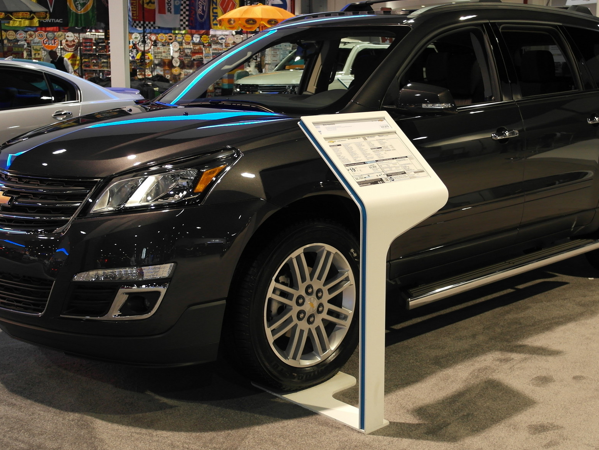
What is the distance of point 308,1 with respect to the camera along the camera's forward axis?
36.4 m

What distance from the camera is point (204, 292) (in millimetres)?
2872

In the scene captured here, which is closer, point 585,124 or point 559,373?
point 559,373

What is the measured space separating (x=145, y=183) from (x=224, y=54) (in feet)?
5.56

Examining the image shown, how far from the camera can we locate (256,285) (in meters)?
2.98

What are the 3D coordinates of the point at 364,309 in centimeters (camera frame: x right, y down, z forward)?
(23, 30, 278)

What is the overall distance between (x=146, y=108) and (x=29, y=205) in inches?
42.1

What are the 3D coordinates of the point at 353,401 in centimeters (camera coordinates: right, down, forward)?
(23, 73, 323)

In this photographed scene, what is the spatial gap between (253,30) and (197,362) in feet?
37.2

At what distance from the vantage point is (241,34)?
14048mm

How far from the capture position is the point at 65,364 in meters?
3.67

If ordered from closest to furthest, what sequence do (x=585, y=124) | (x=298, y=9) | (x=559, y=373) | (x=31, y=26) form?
(x=559, y=373) → (x=585, y=124) → (x=31, y=26) → (x=298, y=9)

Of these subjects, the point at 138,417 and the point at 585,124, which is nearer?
the point at 138,417

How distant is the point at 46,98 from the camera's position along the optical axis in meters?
6.77

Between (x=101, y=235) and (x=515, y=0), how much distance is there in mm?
30964

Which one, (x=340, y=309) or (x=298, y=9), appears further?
(x=298, y=9)

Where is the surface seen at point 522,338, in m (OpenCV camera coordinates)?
(1.14, 0.58, 3.88)

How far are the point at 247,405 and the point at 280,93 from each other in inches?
59.8

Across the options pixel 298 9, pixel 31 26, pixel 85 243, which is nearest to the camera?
pixel 85 243

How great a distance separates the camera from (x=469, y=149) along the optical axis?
142 inches

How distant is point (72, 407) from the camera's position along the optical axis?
323cm

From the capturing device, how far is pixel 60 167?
3037 mm

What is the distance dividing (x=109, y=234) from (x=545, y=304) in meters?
2.66
